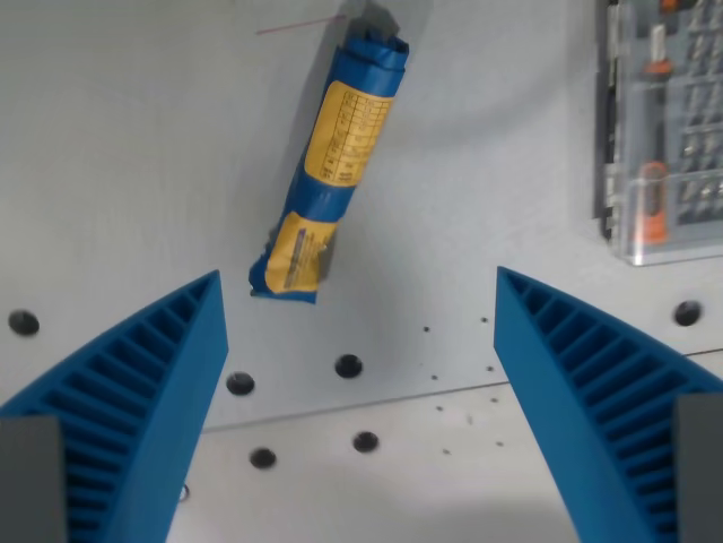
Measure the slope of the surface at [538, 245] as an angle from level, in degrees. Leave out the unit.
0
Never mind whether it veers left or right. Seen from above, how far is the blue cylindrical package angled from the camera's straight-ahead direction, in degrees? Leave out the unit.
23
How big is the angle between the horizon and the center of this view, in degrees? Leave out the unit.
64
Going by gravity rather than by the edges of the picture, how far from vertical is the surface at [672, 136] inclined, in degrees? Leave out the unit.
87
